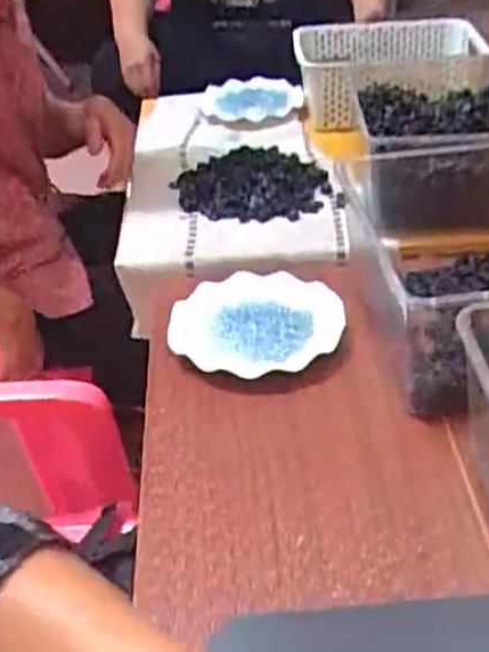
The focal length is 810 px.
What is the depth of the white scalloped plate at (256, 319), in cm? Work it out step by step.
Edge pixels: (168, 325), (346, 325)
Actual size ≈ 19.1 cm
Size in the image = 346 - 168 = 178 px
Depth = focal length × actual size / size in the image = 810 × 19.1 / 178 = 86.9 cm
